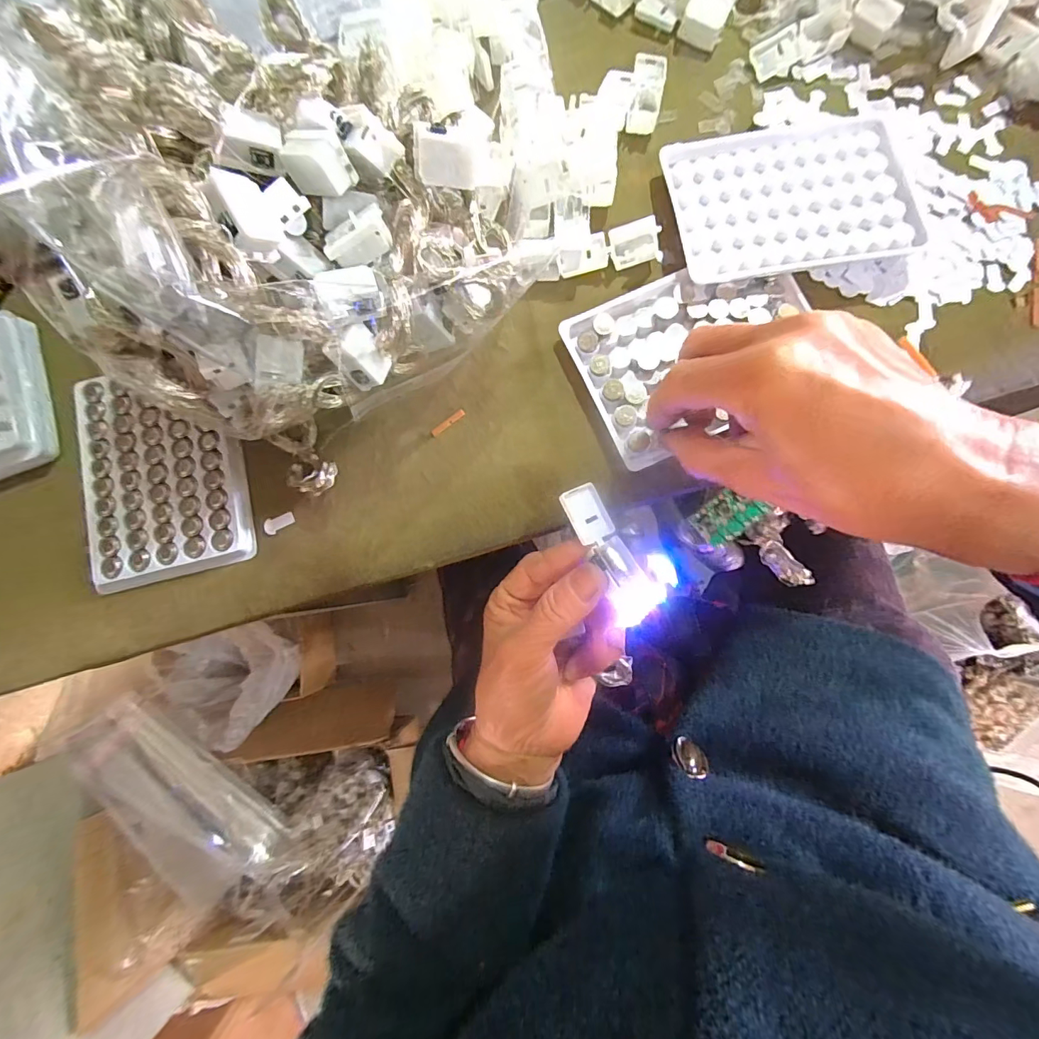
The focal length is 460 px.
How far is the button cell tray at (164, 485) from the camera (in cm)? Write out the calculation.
Endpoints: (107, 377), (107, 595)
Physical size: about 12.5 cm
Apparent size = 595 - 377 = 218 px
Distance from the camera = focal length * physical size / apparent size = 460 * 12.5 / 218 = 26.4 cm
